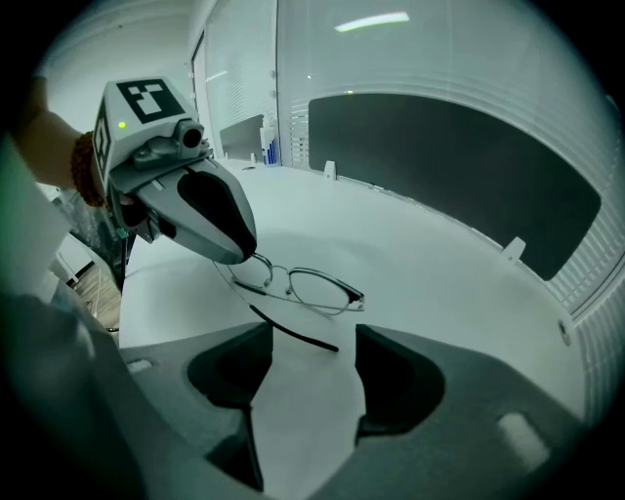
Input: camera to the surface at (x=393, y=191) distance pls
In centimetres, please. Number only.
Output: 35.5
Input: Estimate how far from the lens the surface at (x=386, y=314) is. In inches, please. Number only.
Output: 5.4
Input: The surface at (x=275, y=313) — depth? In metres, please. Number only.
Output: 0.142
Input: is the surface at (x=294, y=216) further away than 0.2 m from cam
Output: Yep
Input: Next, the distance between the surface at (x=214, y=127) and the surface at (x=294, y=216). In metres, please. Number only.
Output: 1.452
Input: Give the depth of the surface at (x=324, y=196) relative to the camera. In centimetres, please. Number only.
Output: 35.2
